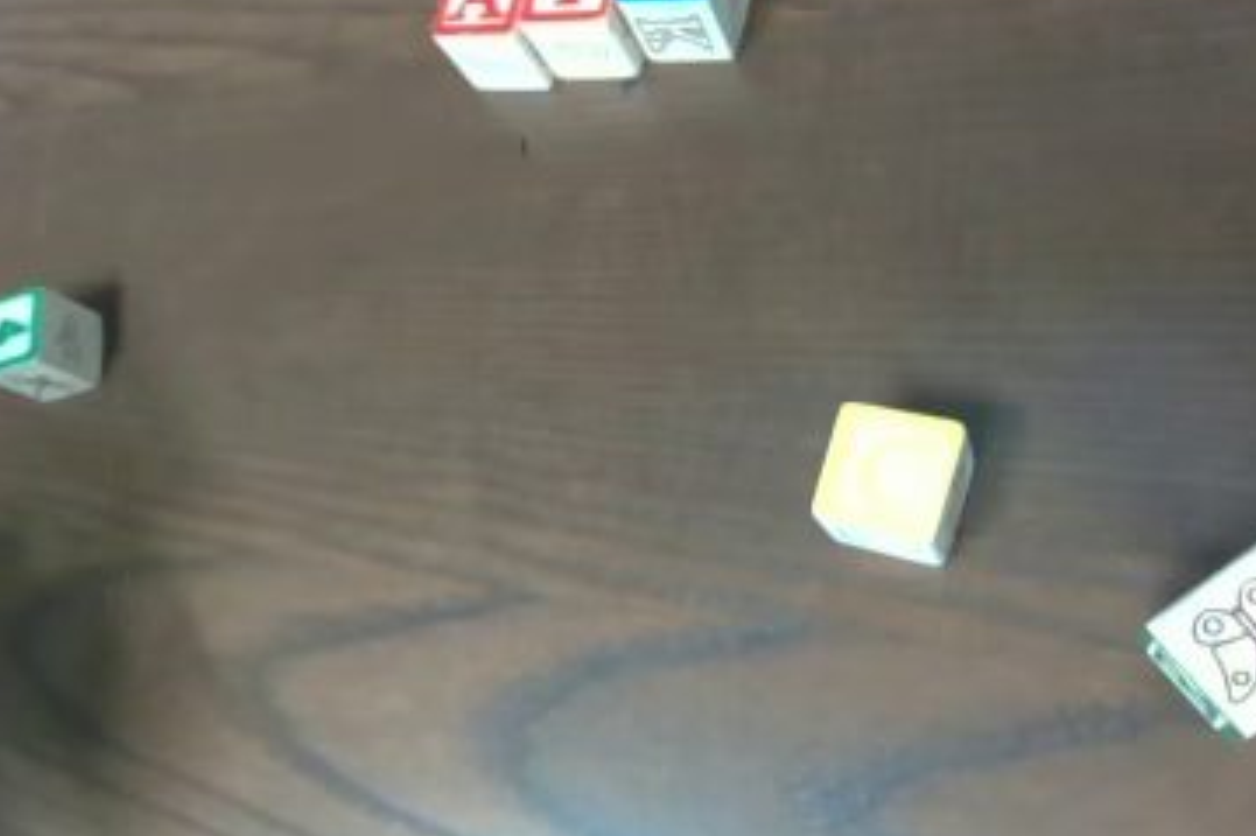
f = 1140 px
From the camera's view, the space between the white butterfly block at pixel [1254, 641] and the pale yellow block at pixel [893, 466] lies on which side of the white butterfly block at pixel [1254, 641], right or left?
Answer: left
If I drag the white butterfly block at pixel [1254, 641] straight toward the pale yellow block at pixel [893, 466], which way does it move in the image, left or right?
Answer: left
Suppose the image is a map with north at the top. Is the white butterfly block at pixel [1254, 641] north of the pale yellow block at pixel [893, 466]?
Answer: no
